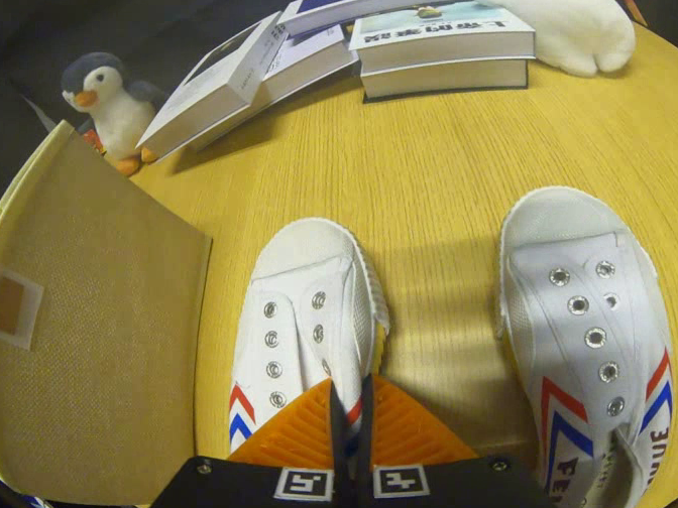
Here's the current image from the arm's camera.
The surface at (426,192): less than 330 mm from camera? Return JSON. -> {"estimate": true}
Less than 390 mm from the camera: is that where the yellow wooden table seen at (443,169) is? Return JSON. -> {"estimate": true}
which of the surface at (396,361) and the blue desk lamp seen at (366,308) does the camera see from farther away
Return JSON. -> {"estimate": null}
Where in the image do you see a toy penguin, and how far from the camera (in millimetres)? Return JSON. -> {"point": [112, 106], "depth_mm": 339}
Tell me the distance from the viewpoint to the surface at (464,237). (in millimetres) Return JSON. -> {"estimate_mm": 203}
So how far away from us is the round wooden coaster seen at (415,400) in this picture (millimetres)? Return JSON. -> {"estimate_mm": null}
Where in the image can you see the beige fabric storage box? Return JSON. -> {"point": [91, 330]}
